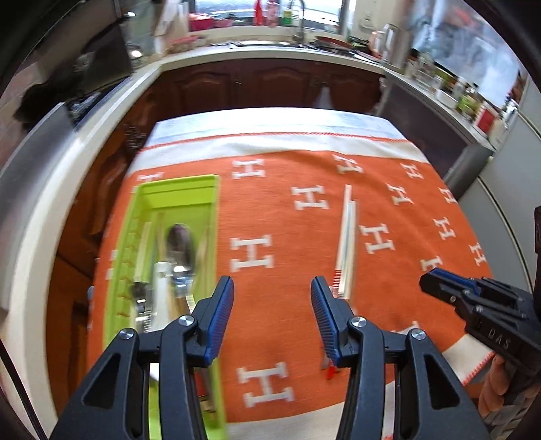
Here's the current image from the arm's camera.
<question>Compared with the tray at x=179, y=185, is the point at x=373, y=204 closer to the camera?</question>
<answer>No.</answer>
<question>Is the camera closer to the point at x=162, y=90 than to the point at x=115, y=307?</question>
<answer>No.</answer>
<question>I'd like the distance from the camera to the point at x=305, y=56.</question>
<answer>0.653m.</answer>
